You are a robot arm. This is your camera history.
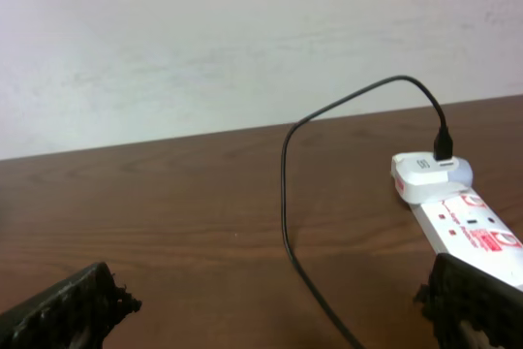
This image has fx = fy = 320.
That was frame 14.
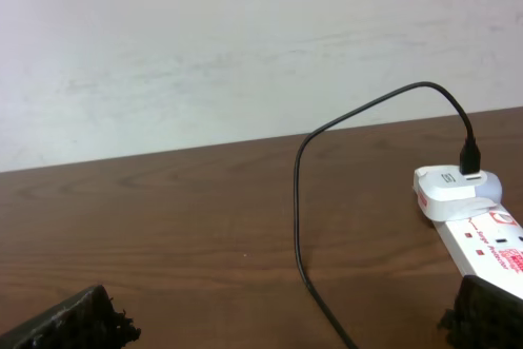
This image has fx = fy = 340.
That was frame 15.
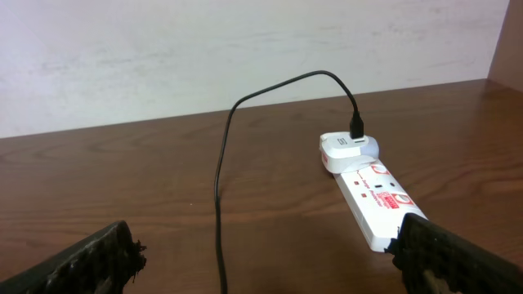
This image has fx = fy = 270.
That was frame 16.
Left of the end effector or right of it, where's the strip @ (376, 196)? Right.
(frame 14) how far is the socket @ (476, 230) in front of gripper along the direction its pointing 168 millimeters.
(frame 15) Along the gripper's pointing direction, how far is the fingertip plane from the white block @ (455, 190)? 217 millimeters.
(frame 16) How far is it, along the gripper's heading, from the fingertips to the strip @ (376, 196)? 184 millimeters.
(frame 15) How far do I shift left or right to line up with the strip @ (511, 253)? 196 millimeters right.
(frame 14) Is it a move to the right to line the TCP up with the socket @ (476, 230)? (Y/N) Y.
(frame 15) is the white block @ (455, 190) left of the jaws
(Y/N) N.
